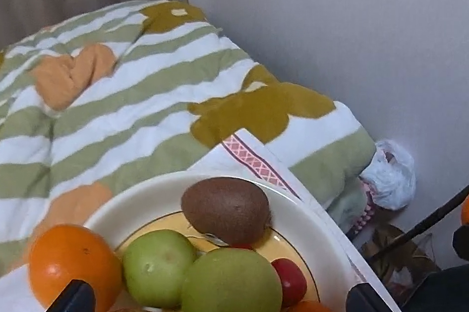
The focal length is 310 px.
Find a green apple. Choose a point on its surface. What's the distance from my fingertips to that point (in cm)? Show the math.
Where the fingertips would meet: at (221, 276), depth ≈ 13.1 cm
Green apple: at (230, 288), depth ≈ 14.0 cm
Forward = object depth − fingertip depth = 14.0 − 13.1 = 0.9 cm
Right of the fingertips ≈ 0.4 cm
Down from the fingertips ≈ 0.9 cm
Distance = √(forward² + right² + down²) = √(0.9² + 0.4² + 0.9²) = 1.3 cm
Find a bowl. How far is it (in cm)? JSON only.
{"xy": [148, 206], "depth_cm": 22.5}
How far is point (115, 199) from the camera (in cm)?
21.2
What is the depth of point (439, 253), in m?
0.615
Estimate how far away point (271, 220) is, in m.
0.227
